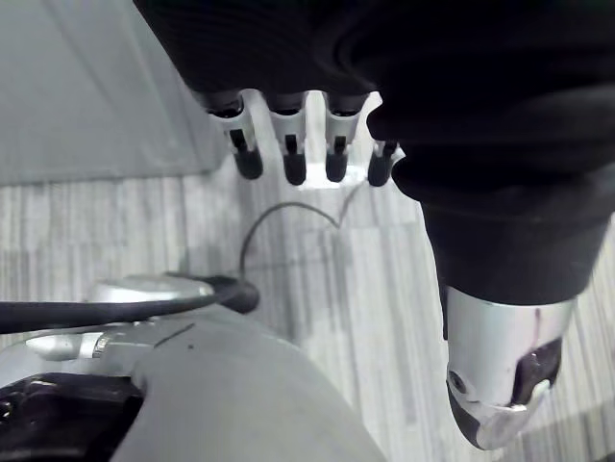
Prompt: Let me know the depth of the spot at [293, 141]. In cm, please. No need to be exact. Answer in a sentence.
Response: The distance from the camera to the spot at [293, 141] is 16 centimetres.

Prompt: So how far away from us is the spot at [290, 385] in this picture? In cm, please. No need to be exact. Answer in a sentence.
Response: The spot at [290, 385] is at a depth of 18 centimetres.

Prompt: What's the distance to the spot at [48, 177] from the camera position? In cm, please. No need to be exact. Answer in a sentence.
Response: The spot at [48, 177] sits 55 centimetres from the camera.

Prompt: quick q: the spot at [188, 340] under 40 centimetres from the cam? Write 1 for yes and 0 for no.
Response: 1

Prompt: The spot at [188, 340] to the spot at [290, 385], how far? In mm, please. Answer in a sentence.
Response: In the real scene, the spot at [188, 340] and the spot at [290, 385] are separated by 84 millimetres, point to point.

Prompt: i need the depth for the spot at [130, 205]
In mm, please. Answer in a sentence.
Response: The spot at [130, 205] appears at a camera distance of 583 millimetres.

